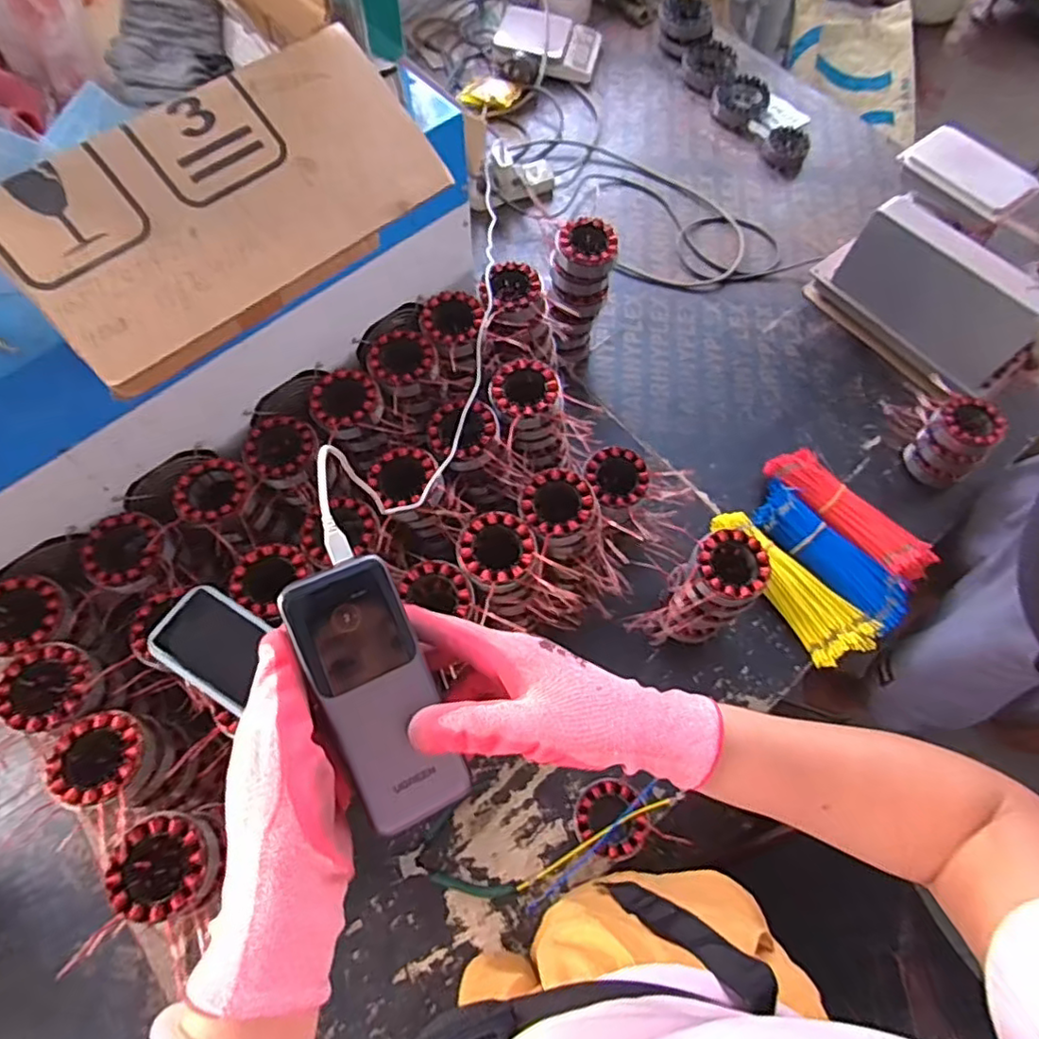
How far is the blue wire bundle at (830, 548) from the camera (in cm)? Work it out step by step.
Opposite edges: (764, 494), (904, 618)
Actual size ≈ 26.6 cm
Size in pixels = √((904 − 764)² + (618 − 494)²) = 187 px
Focal length ≈ 630 px
Depth = focal length × actual size / size in pixels = 630 × 26.6 / 187 = 89.6 cm
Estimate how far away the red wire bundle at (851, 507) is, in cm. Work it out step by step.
Opposite edges: (777, 455), (926, 571)
Actual size ≈ 27.8 cm
Size in pixels = √((926 − 777)² + (571 − 455)²) = 189 px
Depth = focal length × actual size / size in pixels = 630 × 27.8 / 189 = 92.7 cm
